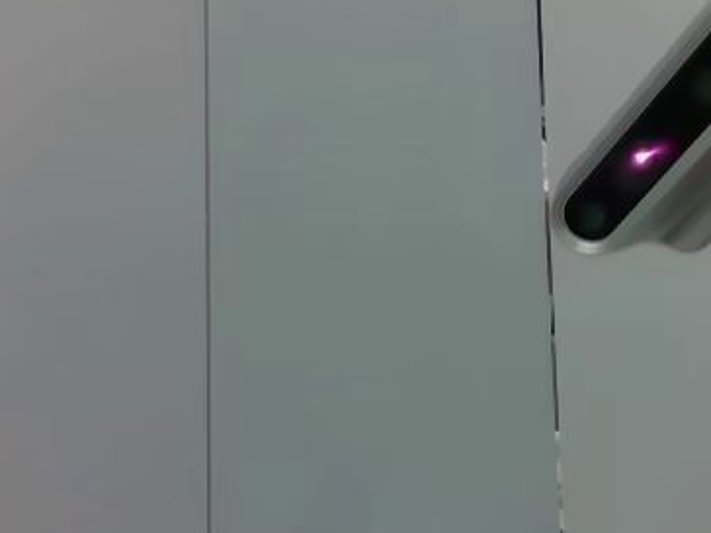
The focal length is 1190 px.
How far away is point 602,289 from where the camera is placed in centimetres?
86.4

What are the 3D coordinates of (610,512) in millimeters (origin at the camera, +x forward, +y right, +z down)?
(845, 179, 174)

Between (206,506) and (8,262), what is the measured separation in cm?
15.8

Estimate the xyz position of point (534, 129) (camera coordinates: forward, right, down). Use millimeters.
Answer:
(882, 130, -100)

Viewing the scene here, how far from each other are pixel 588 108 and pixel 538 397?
214mm

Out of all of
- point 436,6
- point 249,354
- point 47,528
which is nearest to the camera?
point 47,528

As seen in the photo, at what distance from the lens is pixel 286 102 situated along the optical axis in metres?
0.663

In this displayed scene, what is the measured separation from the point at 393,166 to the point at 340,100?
0.196ft

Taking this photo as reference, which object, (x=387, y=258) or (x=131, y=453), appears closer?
(x=131, y=453)

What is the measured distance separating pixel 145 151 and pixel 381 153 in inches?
7.75

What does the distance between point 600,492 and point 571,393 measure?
0.073 meters

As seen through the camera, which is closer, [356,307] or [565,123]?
[356,307]

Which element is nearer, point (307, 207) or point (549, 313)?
point (307, 207)

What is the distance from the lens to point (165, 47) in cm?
59.3

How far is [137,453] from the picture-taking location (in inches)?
21.40

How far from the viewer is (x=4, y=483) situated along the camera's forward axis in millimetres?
484

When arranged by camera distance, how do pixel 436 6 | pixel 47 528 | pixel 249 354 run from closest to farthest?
pixel 47 528
pixel 249 354
pixel 436 6

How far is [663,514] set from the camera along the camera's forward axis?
829 millimetres

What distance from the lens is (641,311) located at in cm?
85.0

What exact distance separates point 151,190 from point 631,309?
1.348ft

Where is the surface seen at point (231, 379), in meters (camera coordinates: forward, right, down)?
(0.601, -0.063, 0.058)

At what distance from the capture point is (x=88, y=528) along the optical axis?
51.5 cm

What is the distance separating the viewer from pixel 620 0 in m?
0.880
